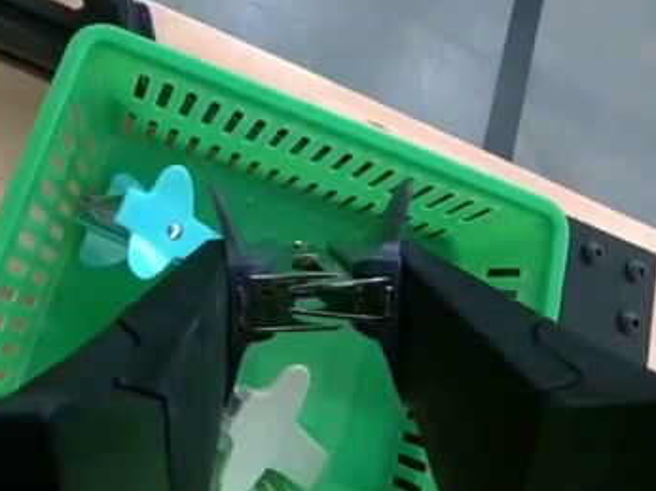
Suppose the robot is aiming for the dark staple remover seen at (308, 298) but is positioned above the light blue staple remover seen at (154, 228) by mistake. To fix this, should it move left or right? Right
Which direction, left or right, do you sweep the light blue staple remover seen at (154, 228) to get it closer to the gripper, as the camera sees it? Right
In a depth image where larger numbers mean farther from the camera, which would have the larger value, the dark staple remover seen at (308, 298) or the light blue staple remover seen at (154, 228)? The light blue staple remover
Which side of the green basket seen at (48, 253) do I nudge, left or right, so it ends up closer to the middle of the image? Left
